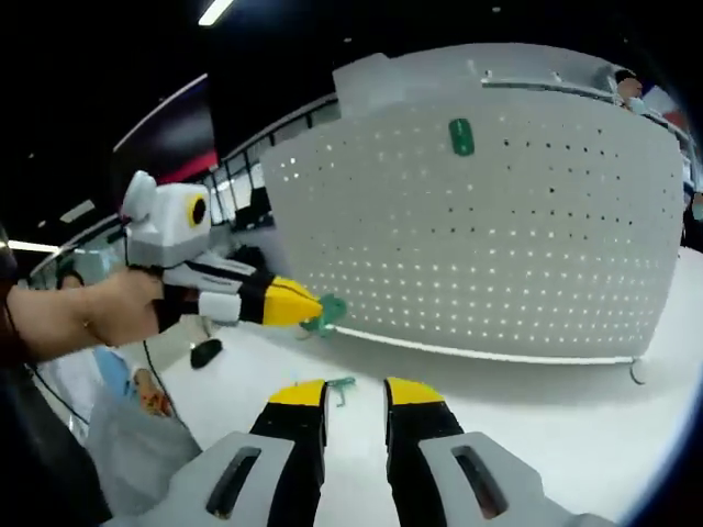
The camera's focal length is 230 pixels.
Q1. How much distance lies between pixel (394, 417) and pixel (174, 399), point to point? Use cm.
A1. 51.0 centimetres

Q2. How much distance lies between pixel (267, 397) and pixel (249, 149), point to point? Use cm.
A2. 548.1 centimetres

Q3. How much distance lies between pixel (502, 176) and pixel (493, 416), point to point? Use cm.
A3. 29.3 centimetres

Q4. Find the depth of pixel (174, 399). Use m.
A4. 0.319 metres

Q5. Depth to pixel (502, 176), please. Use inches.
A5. 8.1 inches

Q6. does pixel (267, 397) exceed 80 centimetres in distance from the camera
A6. no

